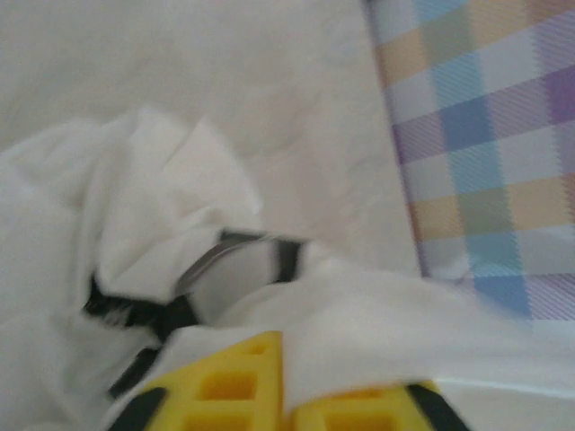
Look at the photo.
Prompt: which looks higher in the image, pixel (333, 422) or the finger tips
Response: The finger tips are higher in the image.

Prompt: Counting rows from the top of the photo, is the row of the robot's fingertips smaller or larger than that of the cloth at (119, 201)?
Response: The row number is larger for the robot's fingertips.

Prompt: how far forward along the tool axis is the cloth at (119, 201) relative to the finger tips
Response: Close to 125 mm.

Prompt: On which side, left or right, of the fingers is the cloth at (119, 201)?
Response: The cloth at (119, 201)? left.

